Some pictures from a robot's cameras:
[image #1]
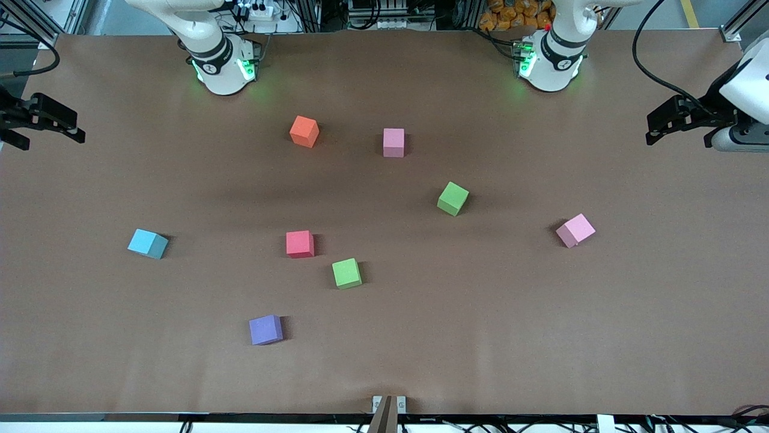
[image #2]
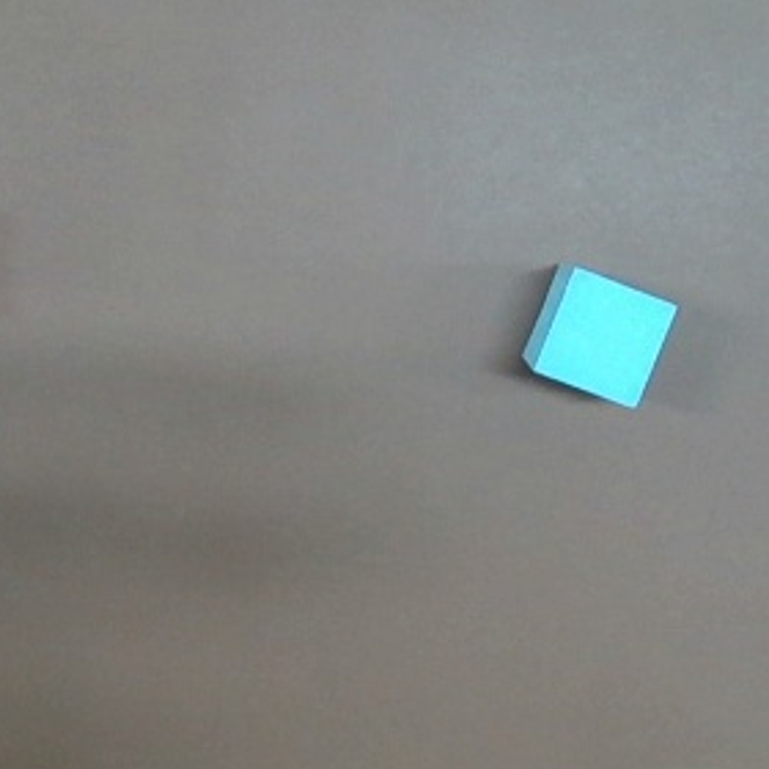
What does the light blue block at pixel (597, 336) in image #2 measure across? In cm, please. around 6.6 centimetres
